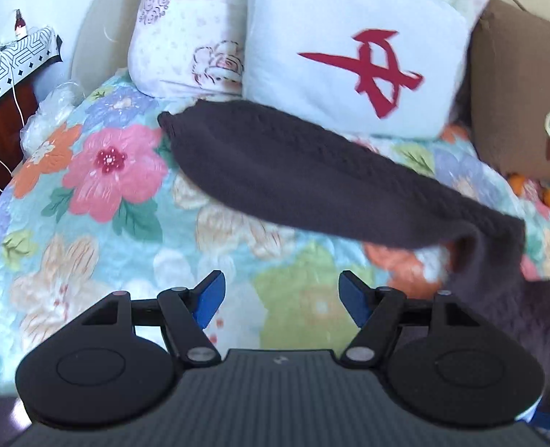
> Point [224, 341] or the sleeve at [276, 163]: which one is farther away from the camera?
The sleeve at [276, 163].
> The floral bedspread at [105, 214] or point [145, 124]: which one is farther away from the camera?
Point [145, 124].
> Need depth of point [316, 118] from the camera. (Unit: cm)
36.9 centimetres.
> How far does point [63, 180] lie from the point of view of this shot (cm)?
25.8 centimetres.
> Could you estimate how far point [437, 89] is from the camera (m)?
0.325 metres.
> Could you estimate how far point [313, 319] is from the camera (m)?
0.228 metres.
